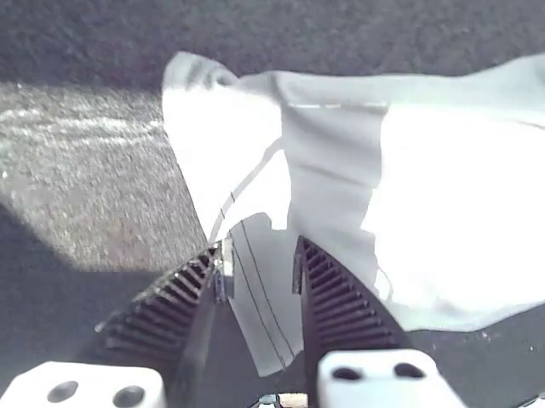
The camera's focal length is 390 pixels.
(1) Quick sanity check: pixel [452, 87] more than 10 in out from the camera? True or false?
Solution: False
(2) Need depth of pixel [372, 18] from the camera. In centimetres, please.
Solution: Pixel [372, 18] sits about 13.0 cm away.
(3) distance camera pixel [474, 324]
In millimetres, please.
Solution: I'd say 219 mm.
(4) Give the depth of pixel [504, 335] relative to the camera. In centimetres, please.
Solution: The camera is 22.7 cm from pixel [504, 335].
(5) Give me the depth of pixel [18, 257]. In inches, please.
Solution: That's 7.0 in.
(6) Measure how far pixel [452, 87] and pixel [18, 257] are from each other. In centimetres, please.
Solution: The distance is about 19.7 cm.
